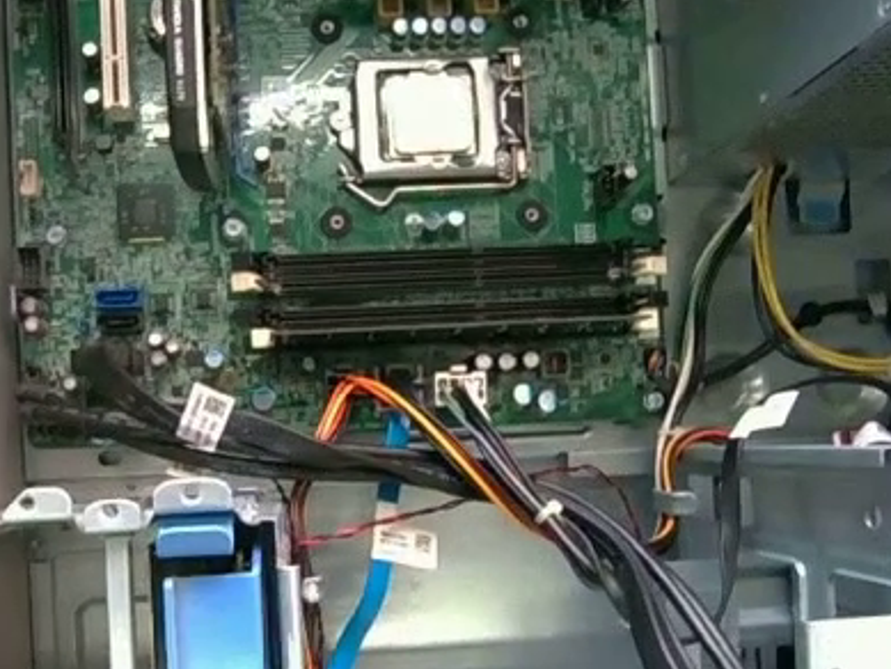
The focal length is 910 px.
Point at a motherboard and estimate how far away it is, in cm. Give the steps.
Pixel: (333, 122)
Edges: (14, 154), (651, 154)
Apparent span = 651 - 14 = 637 px
Actual span: about 24.3 cm
Distance from the camera = focal length * actual span / apparent span = 910 * 24.3 / 637 = 34.7 cm
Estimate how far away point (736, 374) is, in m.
0.36
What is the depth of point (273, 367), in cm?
34.1
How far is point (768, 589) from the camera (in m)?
0.36
